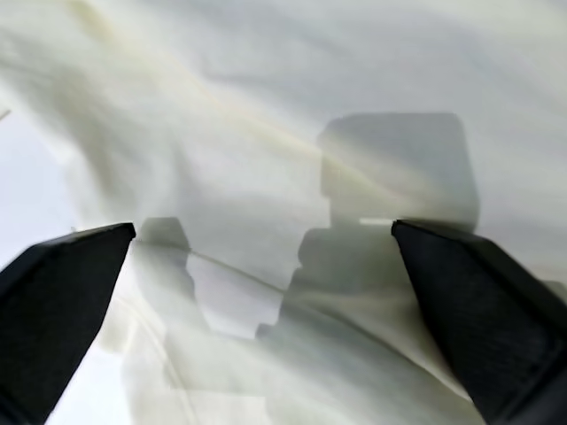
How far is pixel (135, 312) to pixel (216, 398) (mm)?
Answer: approximately 49 mm
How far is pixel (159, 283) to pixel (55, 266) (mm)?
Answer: approximately 51 mm
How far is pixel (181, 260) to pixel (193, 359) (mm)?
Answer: approximately 39 mm
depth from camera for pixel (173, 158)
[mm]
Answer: approximately 115 mm
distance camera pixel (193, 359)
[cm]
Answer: approximately 10.6 cm
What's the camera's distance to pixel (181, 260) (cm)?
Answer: approximately 11.2 cm
